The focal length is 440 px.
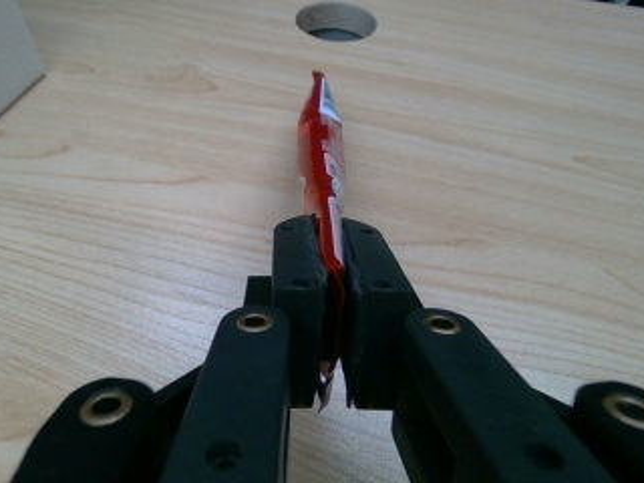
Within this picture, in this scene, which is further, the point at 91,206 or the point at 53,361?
the point at 91,206

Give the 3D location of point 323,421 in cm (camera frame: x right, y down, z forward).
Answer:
(0.0, 5.2, 12.6)

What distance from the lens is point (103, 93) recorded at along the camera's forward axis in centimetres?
20.9

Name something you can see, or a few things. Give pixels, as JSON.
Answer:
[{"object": "thin red packet", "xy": [323, 145]}]

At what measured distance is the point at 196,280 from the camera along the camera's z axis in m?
0.151

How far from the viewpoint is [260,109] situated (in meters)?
0.211

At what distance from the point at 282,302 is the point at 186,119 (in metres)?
0.152

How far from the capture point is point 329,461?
0.395 ft

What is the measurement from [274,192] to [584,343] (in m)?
0.122

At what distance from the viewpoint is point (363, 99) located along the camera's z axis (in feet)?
0.730

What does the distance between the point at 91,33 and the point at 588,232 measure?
272 millimetres

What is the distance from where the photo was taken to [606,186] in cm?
19.9

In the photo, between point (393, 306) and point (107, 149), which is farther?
point (107, 149)

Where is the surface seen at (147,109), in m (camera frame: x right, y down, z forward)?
(-0.084, -0.064, 0.204)

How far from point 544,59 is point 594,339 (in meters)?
0.178

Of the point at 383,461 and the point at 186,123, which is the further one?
the point at 186,123

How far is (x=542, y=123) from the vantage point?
22.2 centimetres

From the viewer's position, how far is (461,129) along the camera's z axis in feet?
0.701
